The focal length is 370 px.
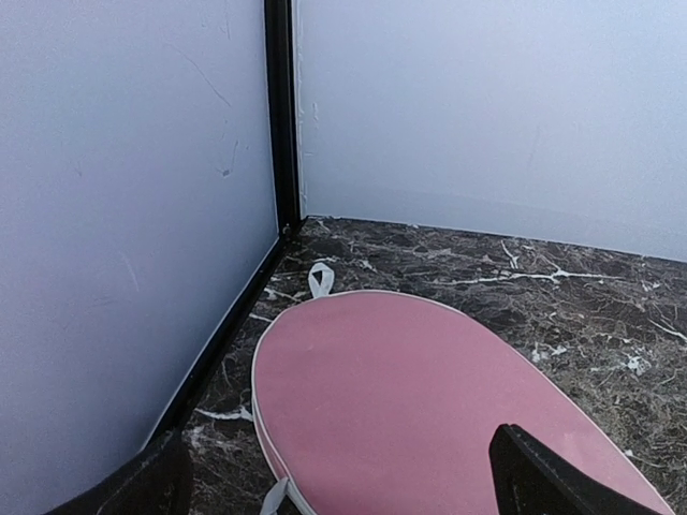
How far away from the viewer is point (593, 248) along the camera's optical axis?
1.525 ft

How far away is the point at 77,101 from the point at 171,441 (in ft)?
0.69

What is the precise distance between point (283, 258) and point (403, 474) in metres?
0.31

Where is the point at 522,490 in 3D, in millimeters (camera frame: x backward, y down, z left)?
(-75, 61, -50)

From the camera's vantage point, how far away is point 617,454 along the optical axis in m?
0.19

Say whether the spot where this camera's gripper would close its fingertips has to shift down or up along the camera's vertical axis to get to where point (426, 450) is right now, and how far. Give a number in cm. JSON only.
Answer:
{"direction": "down", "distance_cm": 6.7}

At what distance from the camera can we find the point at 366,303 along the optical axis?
337 millimetres

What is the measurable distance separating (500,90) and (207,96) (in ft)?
1.21

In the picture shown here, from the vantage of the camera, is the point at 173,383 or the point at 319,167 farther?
the point at 319,167

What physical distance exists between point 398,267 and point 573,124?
328mm

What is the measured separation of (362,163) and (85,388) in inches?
17.70

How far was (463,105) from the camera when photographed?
45.0 centimetres

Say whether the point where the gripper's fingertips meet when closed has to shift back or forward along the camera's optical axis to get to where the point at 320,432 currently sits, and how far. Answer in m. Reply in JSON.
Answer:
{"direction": "forward", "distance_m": 0.130}

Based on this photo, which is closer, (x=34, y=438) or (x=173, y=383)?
(x=34, y=438)

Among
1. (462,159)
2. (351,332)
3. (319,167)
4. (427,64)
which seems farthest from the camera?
(319,167)

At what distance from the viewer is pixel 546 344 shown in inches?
12.17

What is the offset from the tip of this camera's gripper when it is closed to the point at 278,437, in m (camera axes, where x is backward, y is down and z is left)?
(-0.125, 0.061, 0.038)

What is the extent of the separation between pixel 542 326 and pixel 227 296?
349mm

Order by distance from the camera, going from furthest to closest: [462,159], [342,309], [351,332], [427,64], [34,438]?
[462,159], [427,64], [342,309], [351,332], [34,438]

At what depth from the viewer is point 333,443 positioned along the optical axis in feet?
0.71

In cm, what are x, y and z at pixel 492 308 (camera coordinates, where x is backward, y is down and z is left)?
(-36.1, 5.2, -16.6)

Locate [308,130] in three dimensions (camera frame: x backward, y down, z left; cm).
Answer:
(-51.9, -18.9, 3.7)

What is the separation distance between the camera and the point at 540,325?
13.09 inches

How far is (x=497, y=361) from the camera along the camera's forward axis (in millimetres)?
274

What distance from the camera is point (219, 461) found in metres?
0.22

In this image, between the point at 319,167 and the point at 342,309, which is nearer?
the point at 342,309

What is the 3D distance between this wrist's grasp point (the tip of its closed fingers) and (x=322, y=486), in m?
0.13
